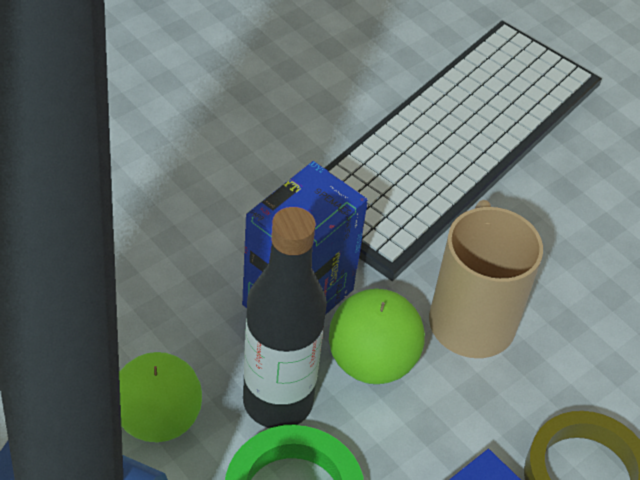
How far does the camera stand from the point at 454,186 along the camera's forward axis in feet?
3.908

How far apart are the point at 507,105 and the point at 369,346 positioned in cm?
37.1

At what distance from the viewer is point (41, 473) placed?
706mm

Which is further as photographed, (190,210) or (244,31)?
(244,31)

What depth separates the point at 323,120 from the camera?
4.114ft

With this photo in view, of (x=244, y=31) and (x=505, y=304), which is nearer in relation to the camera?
(x=505, y=304)

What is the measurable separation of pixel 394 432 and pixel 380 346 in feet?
0.259

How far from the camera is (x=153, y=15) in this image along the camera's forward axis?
4.378 ft

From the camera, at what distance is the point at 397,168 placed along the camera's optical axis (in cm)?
119.7

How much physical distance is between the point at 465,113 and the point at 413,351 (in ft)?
1.068

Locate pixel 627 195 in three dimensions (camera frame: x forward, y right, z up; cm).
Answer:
(122.0, 30.2, 4.4)

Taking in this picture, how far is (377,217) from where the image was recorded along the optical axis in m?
1.156

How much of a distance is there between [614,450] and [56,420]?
1.769 feet

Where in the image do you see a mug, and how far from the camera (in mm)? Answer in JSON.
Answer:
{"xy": [475, 299], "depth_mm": 1022}

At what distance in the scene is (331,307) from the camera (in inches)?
43.38

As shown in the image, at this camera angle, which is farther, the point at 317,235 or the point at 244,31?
the point at 244,31

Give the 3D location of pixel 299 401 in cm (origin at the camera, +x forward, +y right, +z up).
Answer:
(100.0, -1.7, -13.0)

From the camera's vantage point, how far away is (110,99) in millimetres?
1250
